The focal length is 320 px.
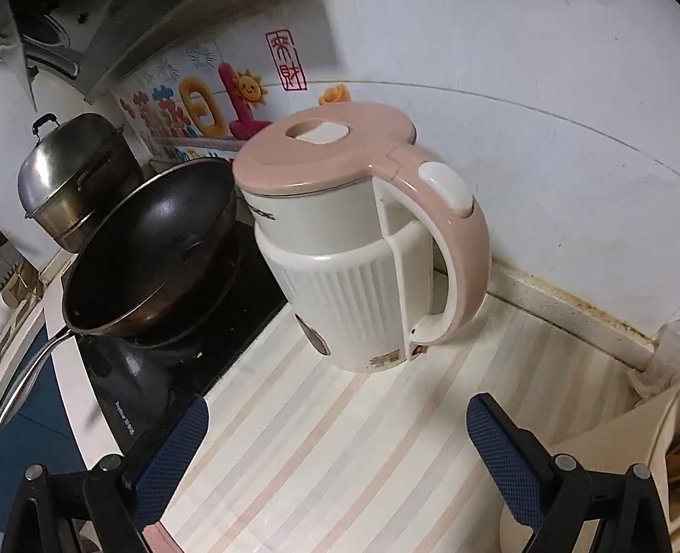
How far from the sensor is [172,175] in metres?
0.449

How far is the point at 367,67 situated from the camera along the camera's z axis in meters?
0.250

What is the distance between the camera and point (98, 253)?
40.4 cm

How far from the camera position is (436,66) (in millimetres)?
211

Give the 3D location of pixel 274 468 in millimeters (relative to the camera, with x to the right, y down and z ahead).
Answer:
(-69, 199, 280)

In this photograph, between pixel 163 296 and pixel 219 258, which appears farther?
pixel 219 258

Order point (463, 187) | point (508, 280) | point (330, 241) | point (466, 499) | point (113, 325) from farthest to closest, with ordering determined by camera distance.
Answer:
1. point (508, 280)
2. point (113, 325)
3. point (466, 499)
4. point (330, 241)
5. point (463, 187)

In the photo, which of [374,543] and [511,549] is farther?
[374,543]

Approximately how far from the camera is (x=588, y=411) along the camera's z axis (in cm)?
23.9

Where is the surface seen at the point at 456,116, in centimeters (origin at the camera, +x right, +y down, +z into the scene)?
(10.1, -14.3, 23.8)

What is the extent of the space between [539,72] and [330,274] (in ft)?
0.725

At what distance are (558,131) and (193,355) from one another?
472 millimetres

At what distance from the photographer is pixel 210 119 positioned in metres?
0.475

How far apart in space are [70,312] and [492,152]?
1.718 feet

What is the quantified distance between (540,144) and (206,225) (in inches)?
17.17

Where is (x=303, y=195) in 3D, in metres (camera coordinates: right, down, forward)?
(-0.021, -0.046, 0.172)

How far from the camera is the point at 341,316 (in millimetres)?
251

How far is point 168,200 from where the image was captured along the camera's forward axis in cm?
46.1

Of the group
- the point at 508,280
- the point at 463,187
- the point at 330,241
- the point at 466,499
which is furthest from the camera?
the point at 508,280

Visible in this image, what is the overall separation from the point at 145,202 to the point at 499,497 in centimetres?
64.0

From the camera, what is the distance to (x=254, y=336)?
389 mm

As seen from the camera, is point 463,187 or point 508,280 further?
point 508,280

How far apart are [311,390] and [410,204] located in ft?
0.807
